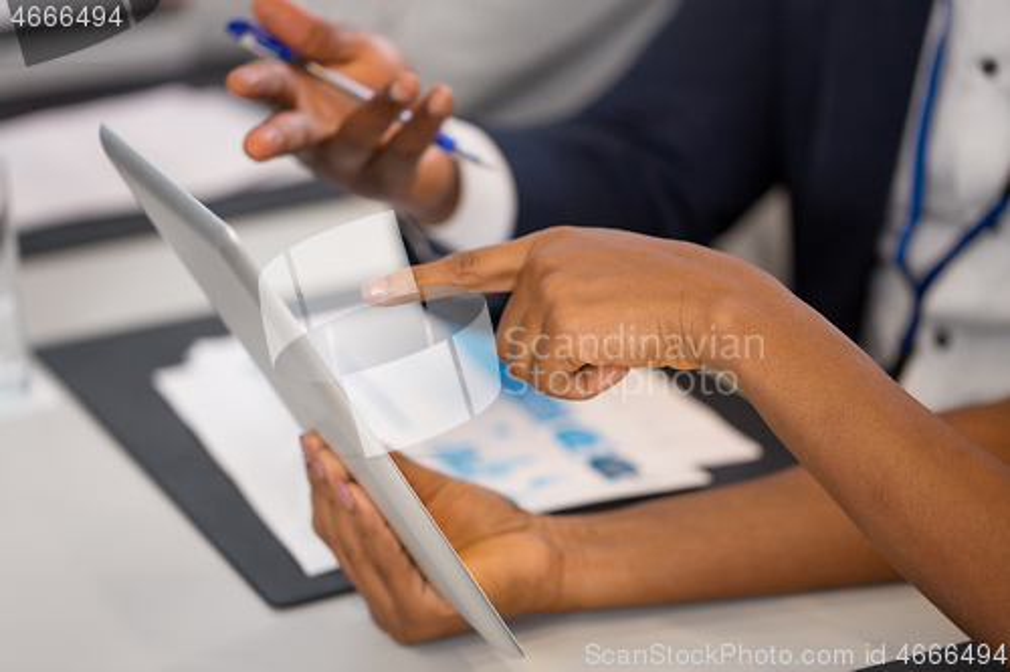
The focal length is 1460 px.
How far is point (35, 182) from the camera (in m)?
0.913
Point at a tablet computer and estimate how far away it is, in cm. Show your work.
Position in the image: (312, 388)
Edges: (110, 130), (514, 654)
Apparent span = √((514 - 110)² + (654 - 130)²) = 662 px
Real span ≈ 21.9 cm
Depth = focal length · real span / apparent span = 1460 · 21.9 / 662 = 48.3 cm
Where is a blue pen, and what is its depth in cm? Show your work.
Position in the image: (328, 75)
Edges: (229, 23), (485, 162)
Apparent span = √((485 - 229)² + (162 - 23)²) = 291 px
Real span ≈ 13.3 cm
Depth = focal length · real span / apparent span = 1460 · 13.3 / 291 = 66.7 cm
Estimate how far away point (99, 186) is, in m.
0.900
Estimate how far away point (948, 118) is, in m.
0.689
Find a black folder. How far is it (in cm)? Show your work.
Position in the image: (211, 487)
Edges: (41, 354), (792, 463)
Apparent span = √((792 - 41)² + (463 - 354)²) = 759 px
Real span ≈ 33.7 cm
Depth = focal length · real span / apparent span = 1460 · 33.7 / 759 = 64.8 cm
